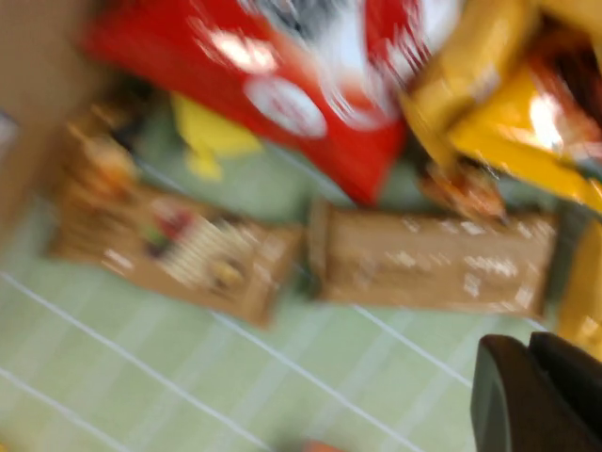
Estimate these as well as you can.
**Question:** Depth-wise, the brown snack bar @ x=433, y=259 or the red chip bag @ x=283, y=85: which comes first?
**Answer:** The red chip bag is nearer the lens.

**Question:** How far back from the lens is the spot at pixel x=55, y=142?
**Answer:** I'd estimate 257 millimetres.

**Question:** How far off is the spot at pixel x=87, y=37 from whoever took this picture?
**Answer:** Looks like 211 millimetres.

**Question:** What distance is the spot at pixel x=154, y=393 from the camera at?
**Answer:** 311 millimetres from the camera.

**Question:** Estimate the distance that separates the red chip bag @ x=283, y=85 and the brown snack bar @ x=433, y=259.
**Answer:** roughly 122 millimetres

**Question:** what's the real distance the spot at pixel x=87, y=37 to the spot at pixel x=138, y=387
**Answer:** 184 millimetres

